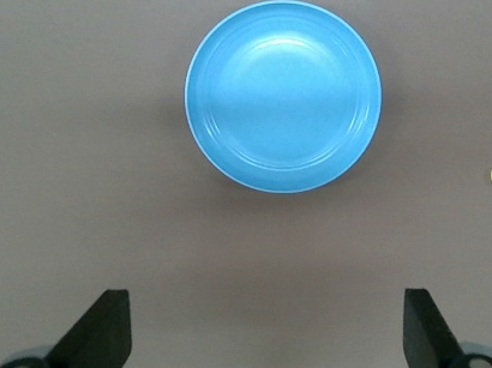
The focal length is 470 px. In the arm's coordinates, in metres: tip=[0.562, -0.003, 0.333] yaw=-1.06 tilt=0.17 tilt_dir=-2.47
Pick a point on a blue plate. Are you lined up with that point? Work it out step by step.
Blue plate: at (285, 91)
Spot straight below the gripper: (278, 103)
Offset right in the image ≈ 0.007 m
Offset up in the image ≈ 0.011 m
Image right, in the arm's axes = (cos(yaw), sin(yaw)) = (cos(-1.06), sin(-1.06)) = (0.489, -0.872)
Image up, in the arm's axes = (-sin(yaw), cos(yaw)) = (0.872, 0.489)
Move = offset right * image right + offset up * image up = 0.007 * (0.489, -0.872) + 0.011 * (0.872, 0.489) = (0.013, -0.001) m
New position = tip + move = (0.562, -0.003) + (0.013, -0.001) = (0.575, -0.004) m
Distance to move = sqrt(0.013^2 + (-0.001)^2) = 0.013 m
Lined up (within 0.02 m)? 0.013 < 0.02, so yes
